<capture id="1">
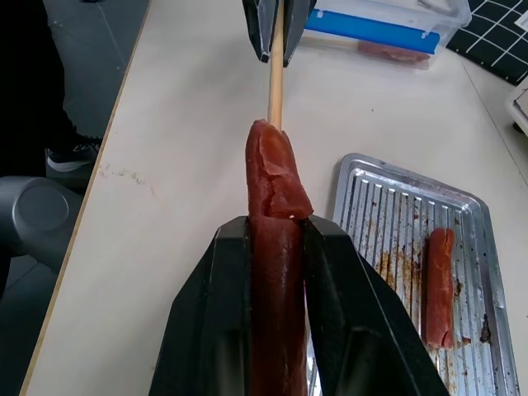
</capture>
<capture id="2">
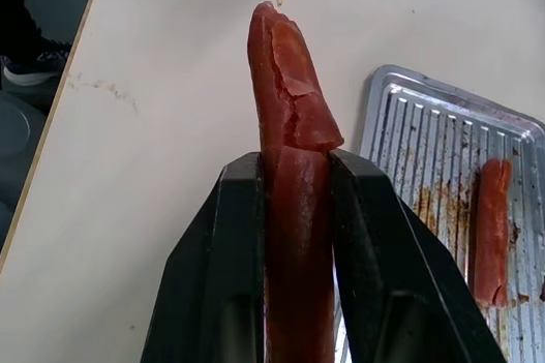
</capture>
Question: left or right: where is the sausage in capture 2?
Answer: right

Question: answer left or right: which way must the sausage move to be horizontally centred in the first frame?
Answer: left

